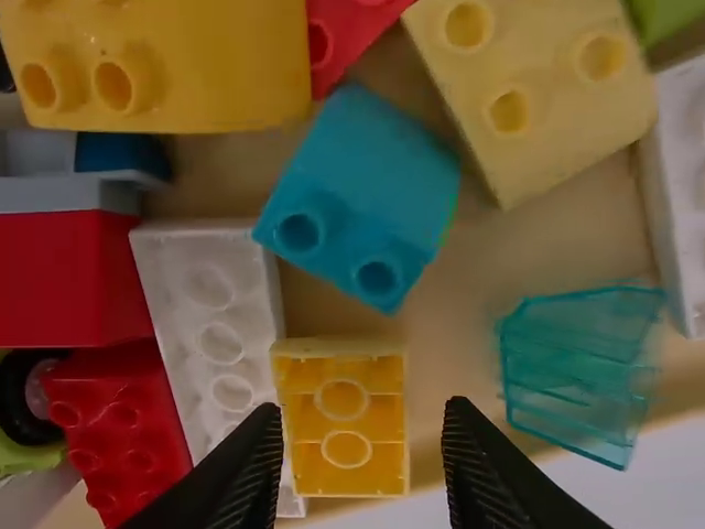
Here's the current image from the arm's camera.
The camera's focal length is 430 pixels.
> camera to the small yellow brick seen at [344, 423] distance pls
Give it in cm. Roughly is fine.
11 cm
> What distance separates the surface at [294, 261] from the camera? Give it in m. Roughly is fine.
0.08 m
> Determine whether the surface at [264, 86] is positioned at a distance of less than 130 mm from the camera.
Yes
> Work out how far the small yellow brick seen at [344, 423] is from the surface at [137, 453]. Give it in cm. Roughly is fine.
6 cm
